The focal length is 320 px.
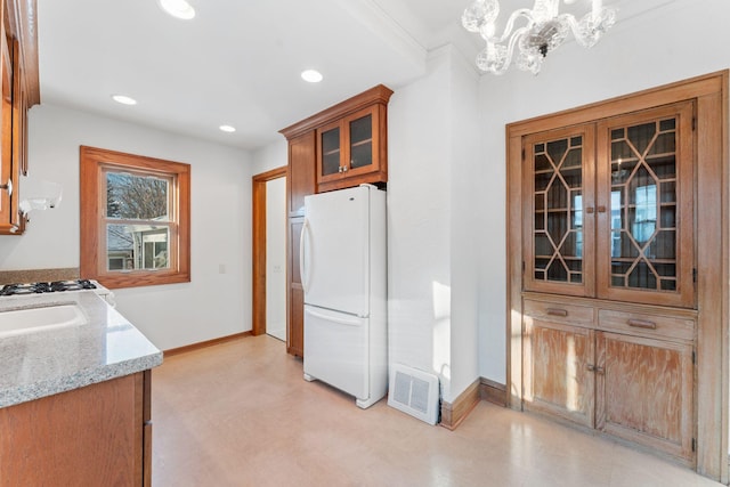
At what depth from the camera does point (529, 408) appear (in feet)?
7.85

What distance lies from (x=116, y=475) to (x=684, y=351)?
9.10ft

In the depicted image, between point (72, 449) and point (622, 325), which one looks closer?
point (72, 449)

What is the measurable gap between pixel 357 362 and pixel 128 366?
173cm

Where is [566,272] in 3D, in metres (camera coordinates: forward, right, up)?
(2.28, 1.43, -0.20)

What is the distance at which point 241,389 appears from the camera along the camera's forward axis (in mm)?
2781

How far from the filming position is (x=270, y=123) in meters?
3.27

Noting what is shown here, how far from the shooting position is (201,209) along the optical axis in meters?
3.80

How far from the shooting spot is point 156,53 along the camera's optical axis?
206cm

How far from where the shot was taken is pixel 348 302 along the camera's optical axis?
255 centimetres

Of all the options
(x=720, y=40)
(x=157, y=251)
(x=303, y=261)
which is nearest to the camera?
(x=720, y=40)

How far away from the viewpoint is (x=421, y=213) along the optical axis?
2393 millimetres

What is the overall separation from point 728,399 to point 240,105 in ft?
12.7

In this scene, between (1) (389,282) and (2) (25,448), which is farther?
(1) (389,282)

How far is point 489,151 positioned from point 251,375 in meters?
2.94

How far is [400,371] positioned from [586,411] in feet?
4.15

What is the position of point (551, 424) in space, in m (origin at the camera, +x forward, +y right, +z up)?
(2.25, 1.31, -1.28)

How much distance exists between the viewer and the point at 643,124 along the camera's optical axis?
6.56 feet

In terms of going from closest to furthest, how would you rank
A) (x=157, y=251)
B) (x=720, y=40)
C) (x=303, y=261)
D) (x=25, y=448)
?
(x=25, y=448) < (x=720, y=40) < (x=303, y=261) < (x=157, y=251)

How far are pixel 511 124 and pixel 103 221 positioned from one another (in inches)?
152

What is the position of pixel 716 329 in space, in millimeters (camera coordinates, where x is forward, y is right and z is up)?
(1758, 1932, -470)

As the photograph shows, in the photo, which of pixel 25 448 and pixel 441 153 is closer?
pixel 25 448

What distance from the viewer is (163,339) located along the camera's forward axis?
11.5 ft
